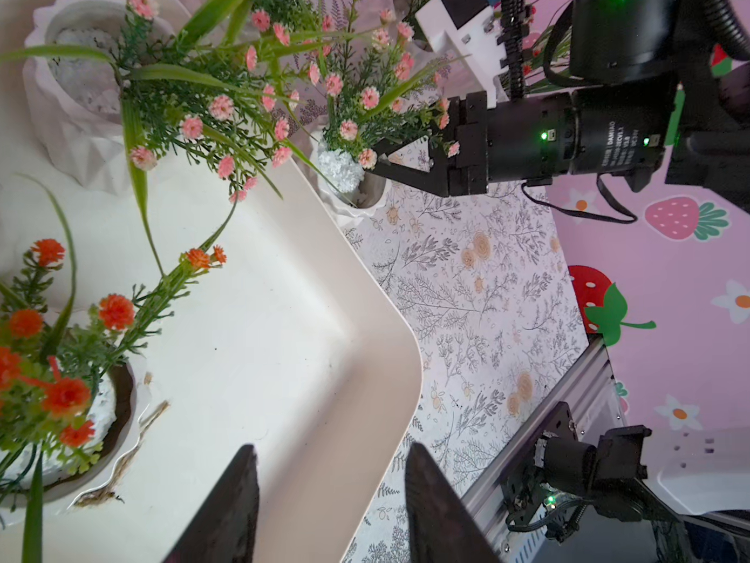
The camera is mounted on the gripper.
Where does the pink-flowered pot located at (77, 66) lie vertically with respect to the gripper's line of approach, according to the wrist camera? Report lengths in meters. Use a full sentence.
Seen from the wrist camera, the pink-flowered pot located at (77, 66) sits off the gripper axis vertically, at 0.08 m up.
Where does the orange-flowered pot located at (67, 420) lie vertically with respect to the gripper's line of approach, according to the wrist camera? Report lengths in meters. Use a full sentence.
Seen from the wrist camera, the orange-flowered pot located at (67, 420) sits off the gripper axis vertically, at 0.01 m up.
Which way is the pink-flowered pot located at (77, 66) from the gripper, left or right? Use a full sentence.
Relative to the gripper, the pink-flowered pot located at (77, 66) is on the left.
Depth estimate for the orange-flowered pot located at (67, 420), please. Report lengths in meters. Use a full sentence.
The distance from the camera to the orange-flowered pot located at (67, 420) comes out to 0.09 m.
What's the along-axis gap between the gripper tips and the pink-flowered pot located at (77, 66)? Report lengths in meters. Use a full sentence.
The pink-flowered pot located at (77, 66) lies ahead of the gripper tips, along the gripper axis, by 0.15 m.
